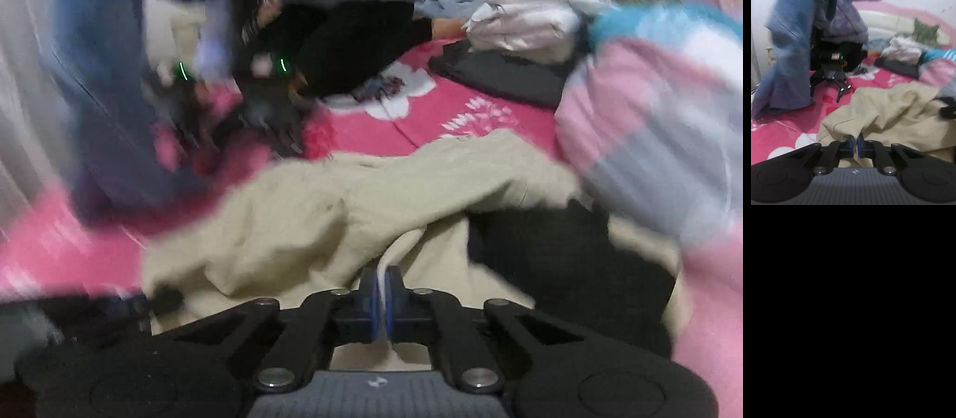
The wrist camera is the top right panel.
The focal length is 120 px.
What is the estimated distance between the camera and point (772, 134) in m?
0.256

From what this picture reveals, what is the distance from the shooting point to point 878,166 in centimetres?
6.0

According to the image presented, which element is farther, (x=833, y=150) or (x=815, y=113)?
(x=815, y=113)

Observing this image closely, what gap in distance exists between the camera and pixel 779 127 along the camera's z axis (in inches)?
10.98

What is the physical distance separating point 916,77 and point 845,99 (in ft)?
1.314

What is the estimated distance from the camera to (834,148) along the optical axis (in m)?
0.084

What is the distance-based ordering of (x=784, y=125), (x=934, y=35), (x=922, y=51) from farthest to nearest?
1. (x=934, y=35)
2. (x=922, y=51)
3. (x=784, y=125)

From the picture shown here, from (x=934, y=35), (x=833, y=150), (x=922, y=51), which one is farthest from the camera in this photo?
(x=934, y=35)

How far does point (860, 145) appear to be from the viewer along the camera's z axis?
9.9 cm

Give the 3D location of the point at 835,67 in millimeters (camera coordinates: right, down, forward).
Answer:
(-65, -129, 417)

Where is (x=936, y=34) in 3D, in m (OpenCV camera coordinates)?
(0.820, -0.689, 0.791)

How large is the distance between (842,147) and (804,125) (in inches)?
9.26

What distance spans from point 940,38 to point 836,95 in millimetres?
1242

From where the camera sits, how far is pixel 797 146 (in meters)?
0.244

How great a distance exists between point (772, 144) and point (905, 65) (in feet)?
2.226

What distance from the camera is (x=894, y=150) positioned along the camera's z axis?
8.0 centimetres

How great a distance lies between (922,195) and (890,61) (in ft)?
2.213

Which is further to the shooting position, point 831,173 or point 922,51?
point 922,51

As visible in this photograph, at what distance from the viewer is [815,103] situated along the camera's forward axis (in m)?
0.355

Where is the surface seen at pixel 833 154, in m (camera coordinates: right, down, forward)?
(-0.013, 0.036, 0.074)

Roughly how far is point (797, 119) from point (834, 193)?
305 mm

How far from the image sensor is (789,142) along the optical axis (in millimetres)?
249

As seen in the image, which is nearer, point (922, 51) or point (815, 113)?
point (815, 113)
